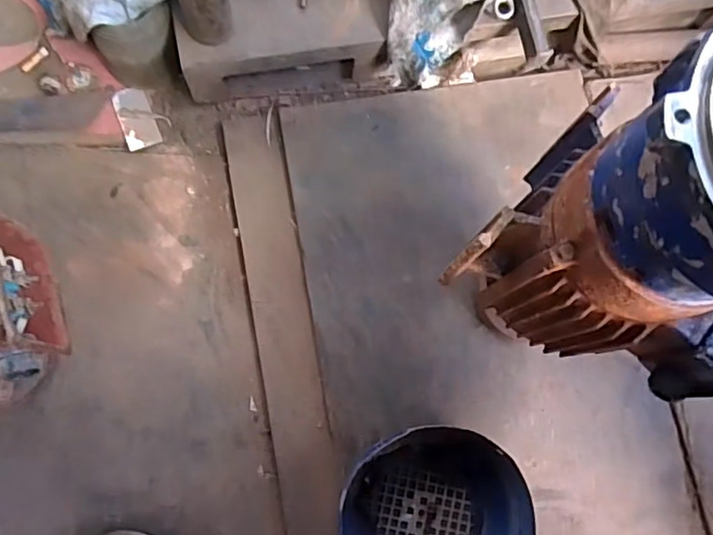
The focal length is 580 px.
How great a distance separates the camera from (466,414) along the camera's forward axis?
2.175 ft

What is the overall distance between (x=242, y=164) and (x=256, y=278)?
144mm

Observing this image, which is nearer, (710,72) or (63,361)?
(710,72)

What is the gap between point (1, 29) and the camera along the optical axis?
75.2cm

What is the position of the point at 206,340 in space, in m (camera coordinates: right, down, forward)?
(-0.176, 0.088, 0.679)

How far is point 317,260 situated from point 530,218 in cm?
30.8

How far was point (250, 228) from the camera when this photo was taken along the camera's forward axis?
2.326ft

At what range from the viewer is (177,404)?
660mm

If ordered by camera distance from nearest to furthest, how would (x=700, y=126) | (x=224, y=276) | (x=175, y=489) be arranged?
(x=700, y=126)
(x=175, y=489)
(x=224, y=276)

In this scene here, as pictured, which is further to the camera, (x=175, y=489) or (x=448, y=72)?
(x=448, y=72)

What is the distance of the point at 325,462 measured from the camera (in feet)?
2.10

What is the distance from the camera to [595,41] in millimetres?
729

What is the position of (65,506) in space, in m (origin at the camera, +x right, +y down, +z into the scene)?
(-0.320, 0.263, 0.619)

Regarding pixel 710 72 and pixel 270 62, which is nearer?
pixel 710 72

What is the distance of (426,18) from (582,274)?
0.38 metres

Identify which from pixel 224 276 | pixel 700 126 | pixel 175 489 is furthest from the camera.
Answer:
pixel 224 276

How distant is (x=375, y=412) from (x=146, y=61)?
478 mm

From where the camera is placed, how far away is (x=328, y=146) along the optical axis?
73.0 centimetres

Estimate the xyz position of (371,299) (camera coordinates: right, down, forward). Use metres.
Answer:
(0.018, 0.040, 0.686)

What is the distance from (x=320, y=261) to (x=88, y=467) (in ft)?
1.15

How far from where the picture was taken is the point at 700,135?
0.27m

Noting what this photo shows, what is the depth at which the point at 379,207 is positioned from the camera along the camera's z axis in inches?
28.19

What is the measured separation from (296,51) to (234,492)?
1.652ft
